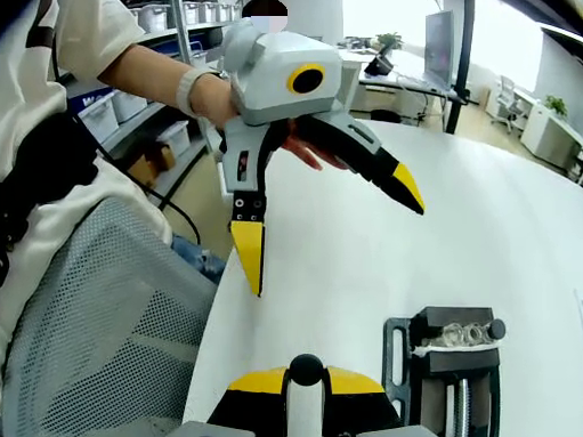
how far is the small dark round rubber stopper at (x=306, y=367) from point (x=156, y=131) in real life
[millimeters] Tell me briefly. approx 2004 mm
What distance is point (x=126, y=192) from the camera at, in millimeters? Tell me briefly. The camera is 206 mm from point (x=126, y=192).
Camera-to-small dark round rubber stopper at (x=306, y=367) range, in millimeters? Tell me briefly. 105 mm, roughly.
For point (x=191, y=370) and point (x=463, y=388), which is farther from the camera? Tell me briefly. Point (x=191, y=370) is farther.
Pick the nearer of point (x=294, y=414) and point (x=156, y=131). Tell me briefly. Should be point (x=294, y=414).
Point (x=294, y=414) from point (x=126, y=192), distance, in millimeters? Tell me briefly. Around 268 mm.
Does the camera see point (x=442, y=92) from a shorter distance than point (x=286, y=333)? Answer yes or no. no
